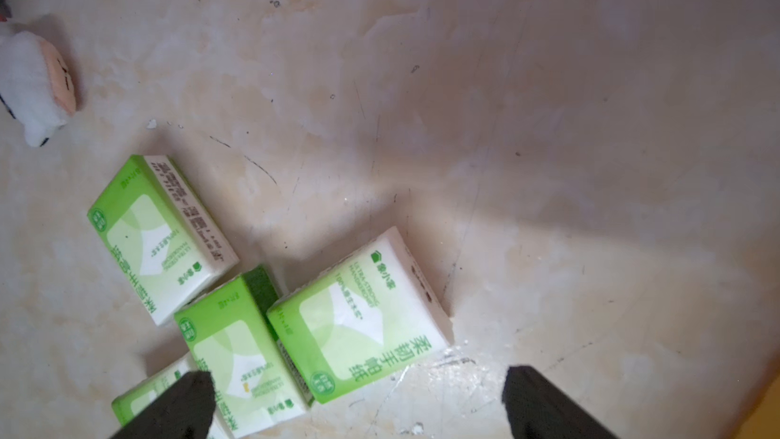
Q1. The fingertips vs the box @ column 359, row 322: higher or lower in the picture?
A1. In the picture, the fingertips appear lower than the box @ column 359, row 322.

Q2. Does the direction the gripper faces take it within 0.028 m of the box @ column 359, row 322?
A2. yes

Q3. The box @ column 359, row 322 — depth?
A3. The box @ column 359, row 322 sits about 0.141 m away.

